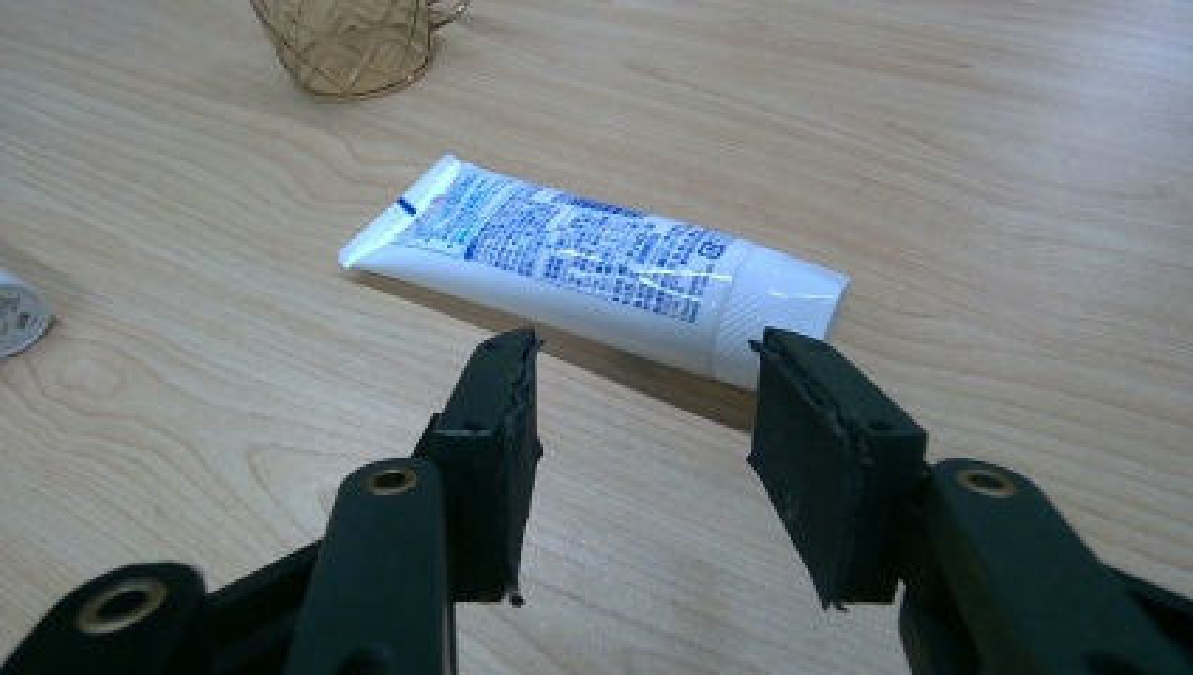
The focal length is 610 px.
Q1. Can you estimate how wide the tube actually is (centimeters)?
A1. 3.9

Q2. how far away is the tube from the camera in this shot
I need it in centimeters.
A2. 16.8

